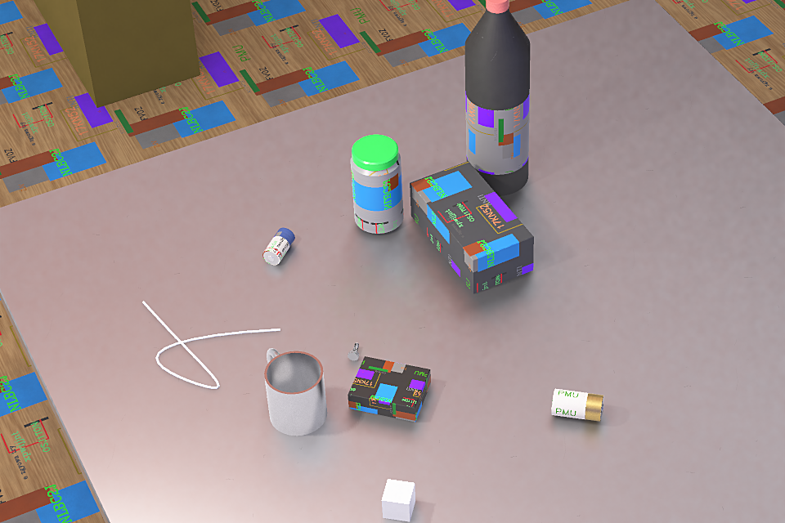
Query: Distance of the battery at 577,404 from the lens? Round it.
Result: The camera is 7 ft from the battery at 577,404.
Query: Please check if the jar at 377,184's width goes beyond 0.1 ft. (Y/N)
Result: Y
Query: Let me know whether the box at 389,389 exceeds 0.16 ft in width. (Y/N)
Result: Y
